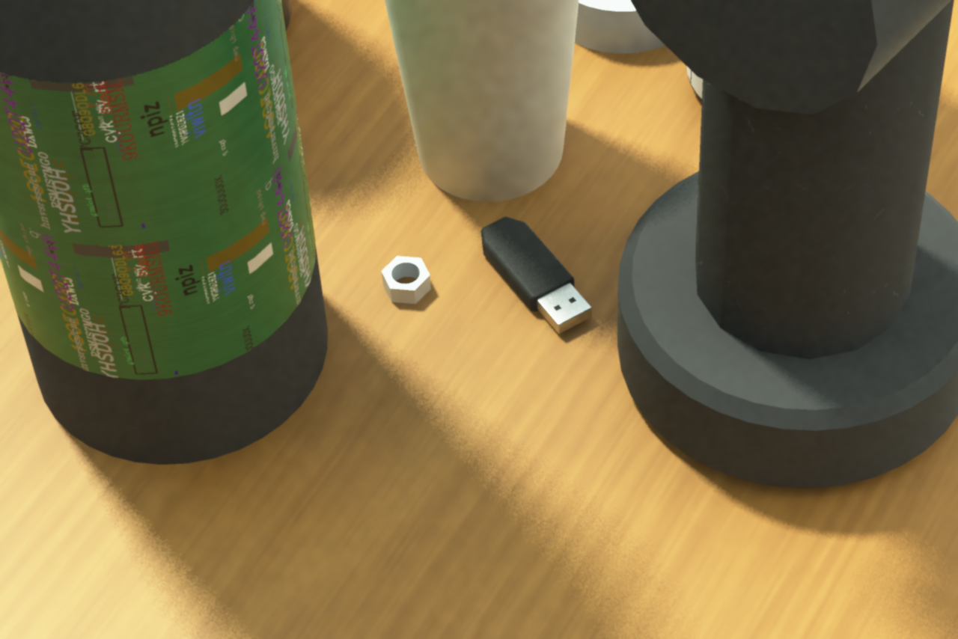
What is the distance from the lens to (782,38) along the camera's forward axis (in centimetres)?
55.5

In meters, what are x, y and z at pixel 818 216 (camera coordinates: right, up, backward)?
(0.087, 0.026, -0.620)

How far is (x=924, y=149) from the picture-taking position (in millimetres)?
624

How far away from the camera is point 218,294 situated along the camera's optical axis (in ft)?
2.12

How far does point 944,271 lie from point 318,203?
19.8cm

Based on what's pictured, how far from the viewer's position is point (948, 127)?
2.516ft

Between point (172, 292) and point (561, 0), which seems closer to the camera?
point (172, 292)

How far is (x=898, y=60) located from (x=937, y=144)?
18.6 centimetres

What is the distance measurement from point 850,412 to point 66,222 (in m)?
0.22

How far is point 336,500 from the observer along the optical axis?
0.69m

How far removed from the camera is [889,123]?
598 mm

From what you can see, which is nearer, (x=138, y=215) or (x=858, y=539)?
(x=138, y=215)

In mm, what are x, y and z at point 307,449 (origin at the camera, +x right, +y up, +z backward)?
(-49, -38, -697)

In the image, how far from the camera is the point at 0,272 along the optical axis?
0.74 metres

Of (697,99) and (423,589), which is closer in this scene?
(423,589)

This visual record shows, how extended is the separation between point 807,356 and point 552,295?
91mm

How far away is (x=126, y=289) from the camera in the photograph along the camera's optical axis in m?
0.64

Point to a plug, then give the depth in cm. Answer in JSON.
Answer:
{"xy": [534, 273], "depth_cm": 72.6}
